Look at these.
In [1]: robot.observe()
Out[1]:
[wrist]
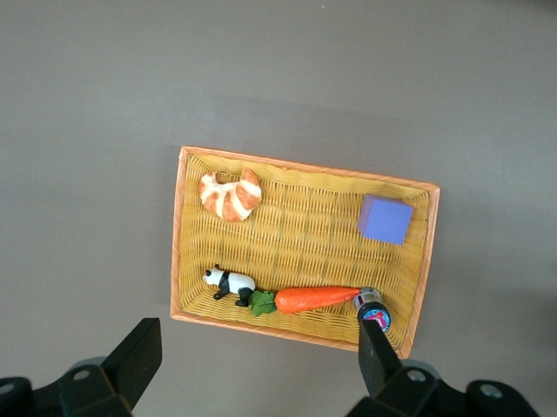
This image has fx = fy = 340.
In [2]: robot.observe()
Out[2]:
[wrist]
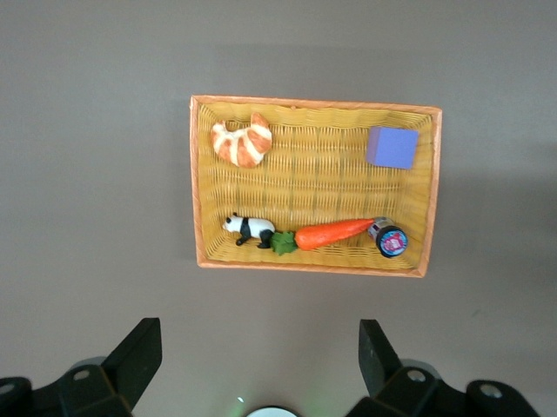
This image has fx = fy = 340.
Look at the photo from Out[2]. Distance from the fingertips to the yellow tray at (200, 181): 433 mm.
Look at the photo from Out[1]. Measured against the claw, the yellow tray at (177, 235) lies left.
